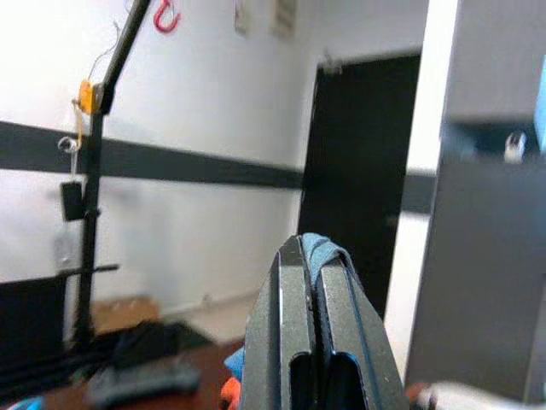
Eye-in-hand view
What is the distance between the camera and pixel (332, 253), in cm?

9.0 cm

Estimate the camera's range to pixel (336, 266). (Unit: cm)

8.3 cm

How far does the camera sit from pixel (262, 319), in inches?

3.1 in

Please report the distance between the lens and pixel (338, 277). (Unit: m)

0.081 m

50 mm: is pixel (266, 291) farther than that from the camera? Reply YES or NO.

YES

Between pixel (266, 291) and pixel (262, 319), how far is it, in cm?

1.1 cm

